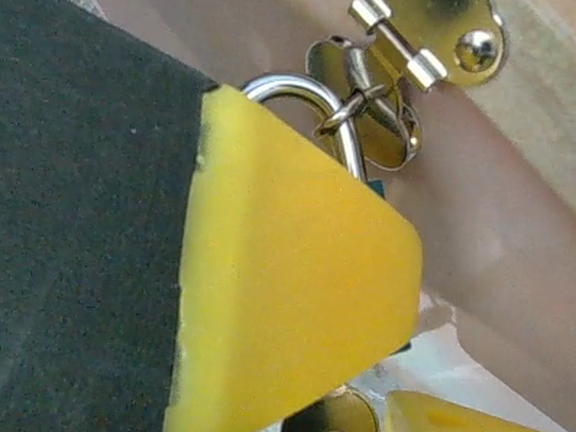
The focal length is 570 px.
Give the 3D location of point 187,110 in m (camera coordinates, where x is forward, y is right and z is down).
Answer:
(0.048, -0.009, -0.009)

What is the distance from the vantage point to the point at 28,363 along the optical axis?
4.6 cm

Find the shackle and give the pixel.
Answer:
(290, 94)

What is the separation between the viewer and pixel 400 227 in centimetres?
6.9

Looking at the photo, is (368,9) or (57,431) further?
(368,9)

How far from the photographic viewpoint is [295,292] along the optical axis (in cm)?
5.4

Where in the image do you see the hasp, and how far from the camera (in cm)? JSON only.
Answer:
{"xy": [430, 6], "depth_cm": 7.8}

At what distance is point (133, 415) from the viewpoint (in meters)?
0.047

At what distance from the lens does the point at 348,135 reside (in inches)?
3.46

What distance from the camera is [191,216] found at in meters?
0.048

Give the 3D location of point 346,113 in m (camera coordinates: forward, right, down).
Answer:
(0.088, 0.009, -0.016)

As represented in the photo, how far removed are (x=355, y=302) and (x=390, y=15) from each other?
0.044 m

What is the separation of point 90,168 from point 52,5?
14 millimetres

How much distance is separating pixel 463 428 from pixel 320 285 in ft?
0.120

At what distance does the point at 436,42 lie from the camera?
0.080m

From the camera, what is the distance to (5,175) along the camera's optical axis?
4.6cm
